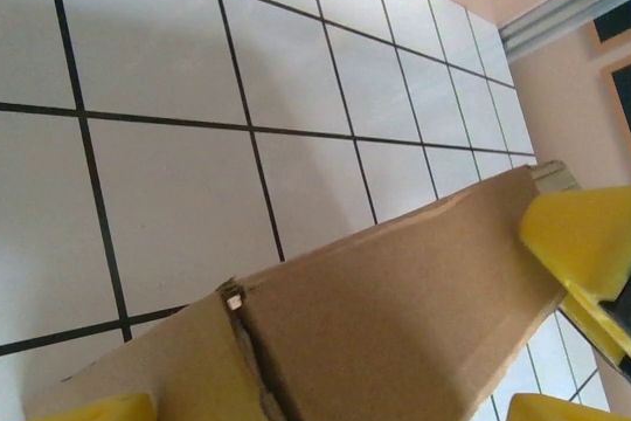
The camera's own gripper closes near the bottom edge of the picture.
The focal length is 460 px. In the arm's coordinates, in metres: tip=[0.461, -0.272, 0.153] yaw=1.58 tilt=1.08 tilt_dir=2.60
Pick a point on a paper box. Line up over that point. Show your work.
Paper box: at (396, 315)
Spot straight below the gripper: (329, 415)
Error right in the picture ≈ -0.001 m
Error up in the picture ≈ 0.018 m
Picture right, in the arm's axes = (cos(yaw), sin(yaw)) = (cos(1.58), sin(1.58)) = (-0.009, 1.000)
Picture up, in the arm's axes = (-sin(yaw), cos(yaw)) = (-1.000, -0.009)
Move = error right × picture right + error up × picture up = -0.001 × (-0.009, 1.000) + 0.018 × (-1.000, -0.009) = (-0.018, -0.001) m
Target = tip + move = (0.461, -0.272) + (-0.018, -0.001) = (0.443, -0.273) m
Length of the move = √((-0.018)² + (-0.001)²) = 0.018 m
Lined up already (within 0.02 m)? 0.018 < 0.02, so yes
